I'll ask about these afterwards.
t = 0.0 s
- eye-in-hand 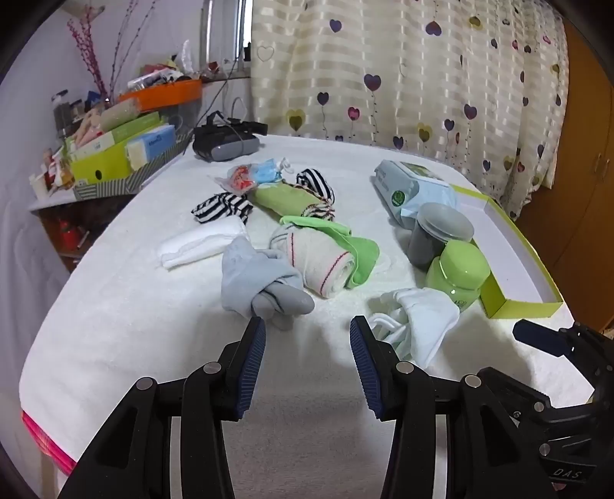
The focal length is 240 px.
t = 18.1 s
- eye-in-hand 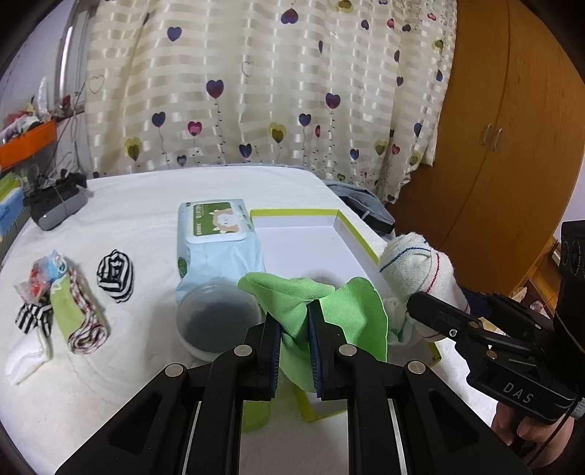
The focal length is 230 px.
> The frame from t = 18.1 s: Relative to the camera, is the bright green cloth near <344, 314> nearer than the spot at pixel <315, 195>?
Yes.
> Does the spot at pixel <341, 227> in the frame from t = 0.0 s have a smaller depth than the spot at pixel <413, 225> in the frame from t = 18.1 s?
Yes.
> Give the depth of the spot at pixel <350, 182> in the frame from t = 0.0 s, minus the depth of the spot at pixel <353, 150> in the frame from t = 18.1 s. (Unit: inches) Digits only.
-17.0
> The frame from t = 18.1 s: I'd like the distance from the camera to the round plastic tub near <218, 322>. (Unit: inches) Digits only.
6.3
